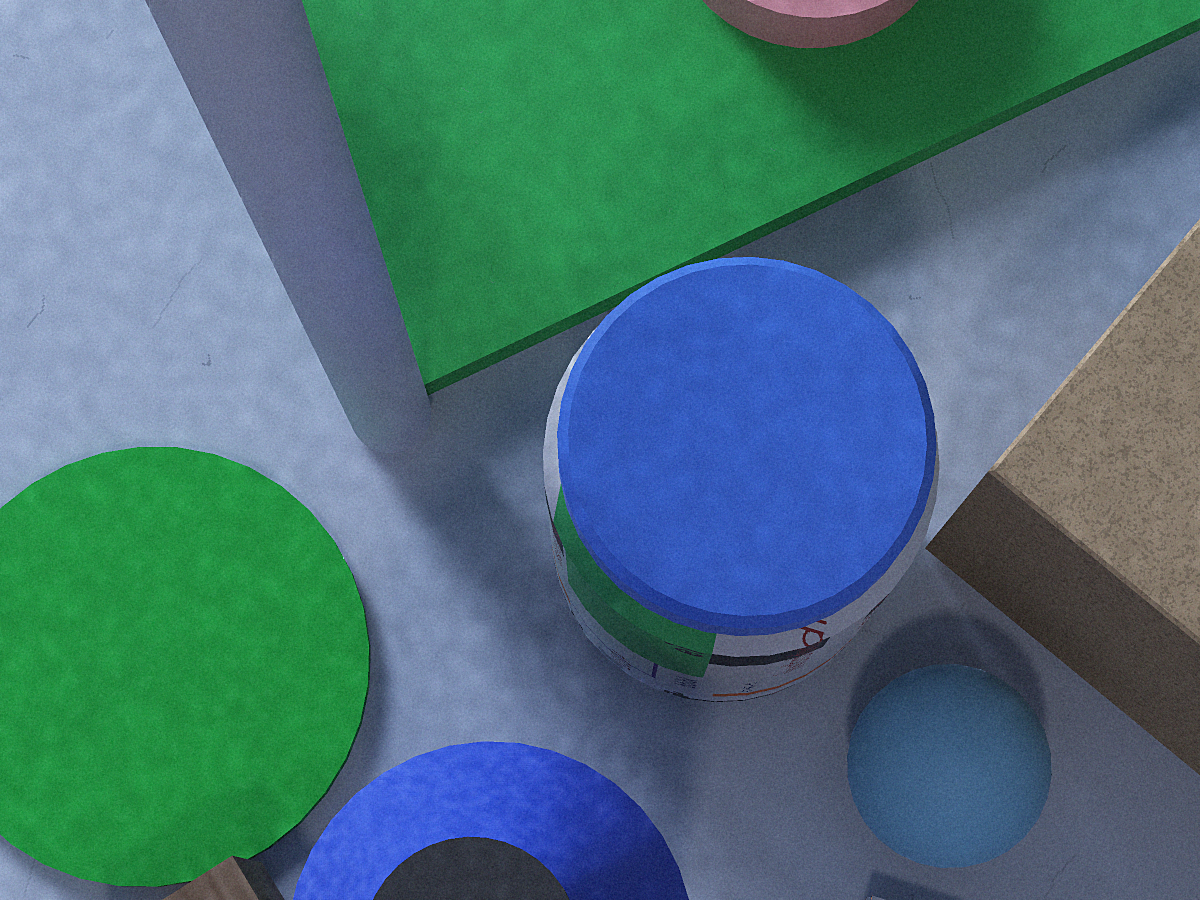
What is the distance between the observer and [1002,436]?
1.823 feet

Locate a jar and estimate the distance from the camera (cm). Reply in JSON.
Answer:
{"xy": [737, 476], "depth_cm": 43.9}

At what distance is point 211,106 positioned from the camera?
328 mm

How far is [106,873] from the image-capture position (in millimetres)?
533

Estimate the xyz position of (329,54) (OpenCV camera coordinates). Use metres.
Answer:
(-0.062, -0.090, 0.562)

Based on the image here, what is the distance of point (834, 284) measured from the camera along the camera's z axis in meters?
0.447

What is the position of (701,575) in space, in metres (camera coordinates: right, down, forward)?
(0.018, 0.022, 0.435)

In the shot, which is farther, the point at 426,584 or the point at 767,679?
the point at 426,584

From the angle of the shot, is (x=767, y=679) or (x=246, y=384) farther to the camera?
(x=246, y=384)

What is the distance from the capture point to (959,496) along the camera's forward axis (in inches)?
21.77

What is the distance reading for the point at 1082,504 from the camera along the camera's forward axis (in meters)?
0.458

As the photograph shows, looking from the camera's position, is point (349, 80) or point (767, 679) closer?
point (767, 679)

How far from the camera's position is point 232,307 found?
22.11 inches

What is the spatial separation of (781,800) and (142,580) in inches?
5.88

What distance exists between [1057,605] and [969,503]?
0.112 ft

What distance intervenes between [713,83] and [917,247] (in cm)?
6.0

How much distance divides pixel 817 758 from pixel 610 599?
4.22 inches

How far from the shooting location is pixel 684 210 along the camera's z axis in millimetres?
555
